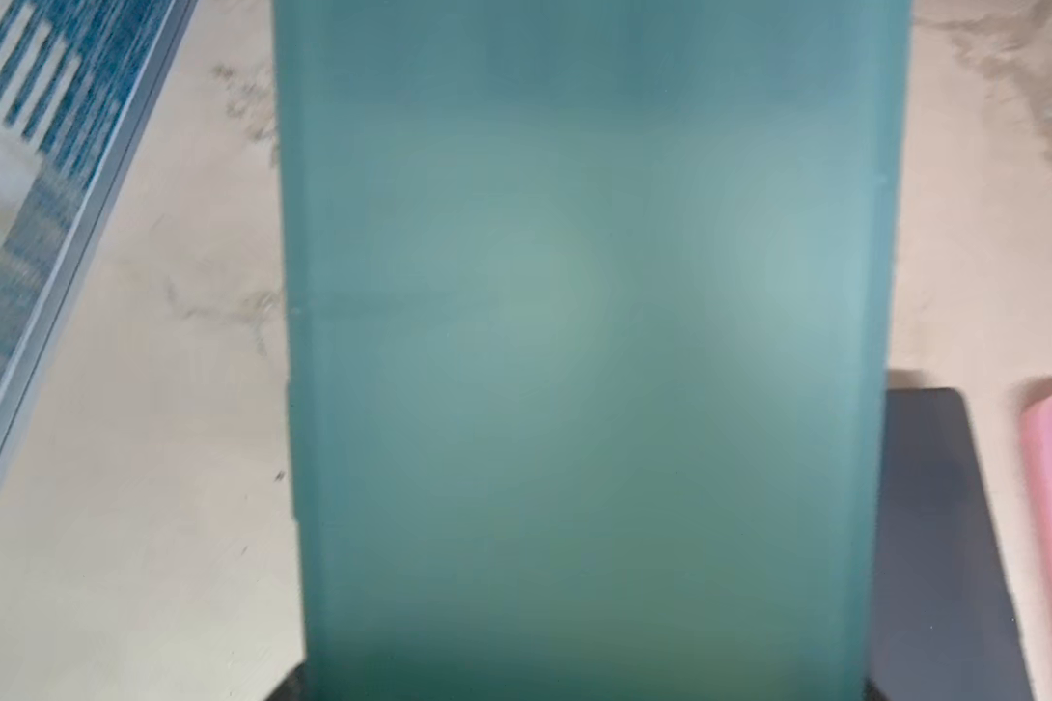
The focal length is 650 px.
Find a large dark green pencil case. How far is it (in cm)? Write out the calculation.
Pixel: (589, 268)
Edges: (290, 344), (886, 344)
Apparent size = 886 - 290 = 596 px
Physical size ≈ 6.7 cm
Distance from the camera = focal length × physical size / apparent size = 650 × 6.7 / 596 = 7.3 cm
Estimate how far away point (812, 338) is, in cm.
7.2
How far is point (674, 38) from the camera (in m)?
0.069
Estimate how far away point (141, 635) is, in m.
0.305
